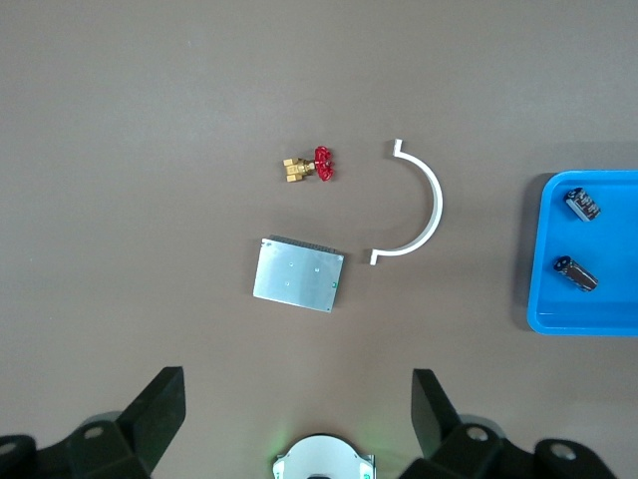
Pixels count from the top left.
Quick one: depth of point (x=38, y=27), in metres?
I'd estimate 0.585 metres.
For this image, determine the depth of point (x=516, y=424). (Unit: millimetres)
The depth is 700 millimetres.
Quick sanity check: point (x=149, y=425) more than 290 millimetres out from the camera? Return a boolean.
false
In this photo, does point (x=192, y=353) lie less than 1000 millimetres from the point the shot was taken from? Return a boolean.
true
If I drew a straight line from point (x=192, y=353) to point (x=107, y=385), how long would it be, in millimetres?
It comes to 186 millimetres.
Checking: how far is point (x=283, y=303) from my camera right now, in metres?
Depth: 0.668 metres.
